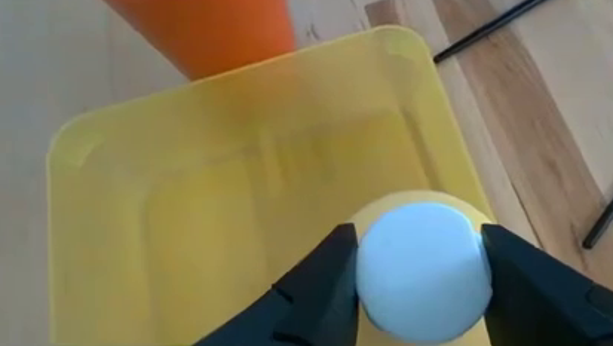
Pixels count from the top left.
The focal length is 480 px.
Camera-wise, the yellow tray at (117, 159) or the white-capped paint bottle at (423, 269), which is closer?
the white-capped paint bottle
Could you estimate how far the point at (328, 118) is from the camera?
about 29.2 centimetres
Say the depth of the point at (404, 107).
about 28.7 centimetres
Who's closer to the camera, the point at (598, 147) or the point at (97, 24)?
the point at (598, 147)
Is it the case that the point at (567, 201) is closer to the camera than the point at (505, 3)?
yes
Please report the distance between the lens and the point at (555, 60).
about 27.9 centimetres
